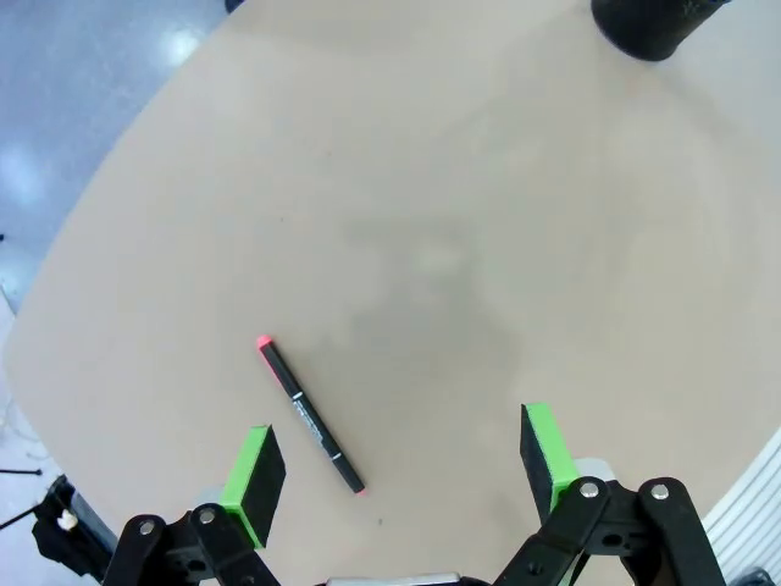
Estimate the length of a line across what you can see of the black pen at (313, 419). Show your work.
True size ≈ 13.5 cm
Edges: (260, 336), (360, 492)
Size in the image = √((360 − 260)² + (492 − 336)²) = 185 px
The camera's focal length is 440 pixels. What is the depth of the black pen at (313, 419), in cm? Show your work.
Depth = focal length × true size ÷ size in the image = 440 × 13.5 ÷ 185 = 32.1 cm
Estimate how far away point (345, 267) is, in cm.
30.7
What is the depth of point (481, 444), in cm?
30.6
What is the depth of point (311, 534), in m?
0.323
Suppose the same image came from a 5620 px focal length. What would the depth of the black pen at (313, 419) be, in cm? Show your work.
Depth = focal length × true size ÷ size in the image = 5620 × 13.5 ÷ 185 = 410.1 cm
